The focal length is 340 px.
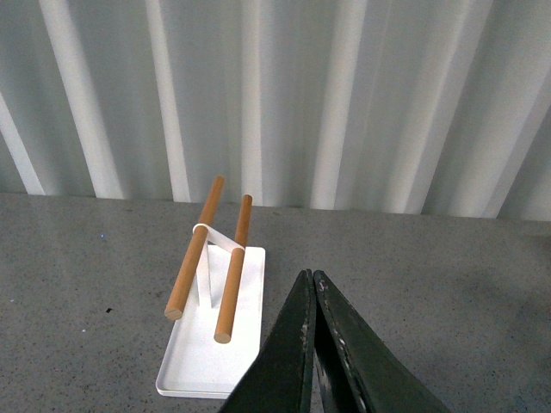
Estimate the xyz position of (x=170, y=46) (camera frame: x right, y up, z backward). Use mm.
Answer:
(-159, 252, -521)

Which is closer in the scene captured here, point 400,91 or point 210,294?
point 210,294

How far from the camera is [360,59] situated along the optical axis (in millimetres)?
528

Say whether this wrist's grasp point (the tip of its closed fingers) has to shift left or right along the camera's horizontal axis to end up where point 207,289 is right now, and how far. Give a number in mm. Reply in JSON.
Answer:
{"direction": "left", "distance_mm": 95}

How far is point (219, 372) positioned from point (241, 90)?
1.408 ft

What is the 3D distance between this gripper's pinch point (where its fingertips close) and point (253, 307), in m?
0.375

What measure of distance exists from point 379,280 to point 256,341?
0.217m

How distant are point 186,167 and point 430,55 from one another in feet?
1.488

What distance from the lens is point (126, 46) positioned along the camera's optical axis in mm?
551

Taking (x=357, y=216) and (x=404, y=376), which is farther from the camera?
(x=357, y=216)

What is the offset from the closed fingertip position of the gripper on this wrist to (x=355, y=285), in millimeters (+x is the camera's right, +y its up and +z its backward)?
(110, -88, -408)

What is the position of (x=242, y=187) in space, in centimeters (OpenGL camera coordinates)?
(-6.5, 4.8, -68.1)

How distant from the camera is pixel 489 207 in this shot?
685 mm

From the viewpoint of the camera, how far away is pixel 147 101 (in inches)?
23.56

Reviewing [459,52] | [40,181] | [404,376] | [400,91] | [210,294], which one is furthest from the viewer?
[40,181]

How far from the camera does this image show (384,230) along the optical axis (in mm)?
645

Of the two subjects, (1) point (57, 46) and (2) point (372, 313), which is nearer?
(2) point (372, 313)

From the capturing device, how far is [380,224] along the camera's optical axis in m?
0.663

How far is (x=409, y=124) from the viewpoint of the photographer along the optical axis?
608mm

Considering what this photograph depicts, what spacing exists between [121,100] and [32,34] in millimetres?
160

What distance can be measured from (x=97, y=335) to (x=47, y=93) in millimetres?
450

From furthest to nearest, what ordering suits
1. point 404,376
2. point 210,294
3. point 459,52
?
point 459,52 → point 210,294 → point 404,376

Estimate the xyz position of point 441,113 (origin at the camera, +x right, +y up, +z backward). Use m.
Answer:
(0.281, 0.167, -0.578)

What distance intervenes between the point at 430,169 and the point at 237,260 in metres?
0.451

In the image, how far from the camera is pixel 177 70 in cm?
54.4

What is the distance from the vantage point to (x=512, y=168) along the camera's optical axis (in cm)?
63.4

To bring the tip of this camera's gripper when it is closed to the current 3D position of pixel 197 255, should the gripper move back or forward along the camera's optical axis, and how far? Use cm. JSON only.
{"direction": "forward", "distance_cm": 23.1}
